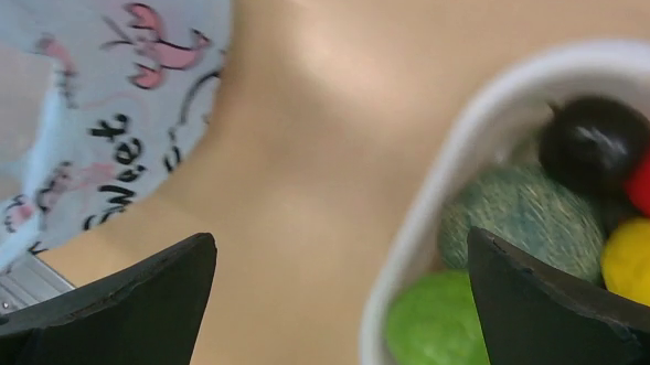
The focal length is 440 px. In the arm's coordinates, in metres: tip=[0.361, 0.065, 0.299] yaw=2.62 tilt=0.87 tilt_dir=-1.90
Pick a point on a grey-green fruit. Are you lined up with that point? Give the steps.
Grey-green fruit: pixel (507, 225)
Going straight down, the gripper lands at: (415, 194)
Gap right in the picture: about 0.070 m
Gap up in the picture: about -0.013 m
Picture right, in the arm's axes = (cos(yaw), sin(yaw)) = (cos(2.62), sin(2.62)) = (-0.867, 0.498)
Picture up, in the arm's axes = (-sin(yaw), cos(yaw)) = (-0.498, -0.867)
Move = gap right * picture right + gap up * picture up = 0.070 * (-0.867, 0.498) + (-0.013) * (-0.498, -0.867) = (-0.054, 0.046) m
Target = tip + move = (0.361, 0.065) + (-0.054, 0.046) = (0.307, 0.111) m
Distance to move = sqrt((-0.054)^2 + 0.046^2) = 0.071 m
Lined up (within 0.02 m)? 0.071 >= 0.02, so no
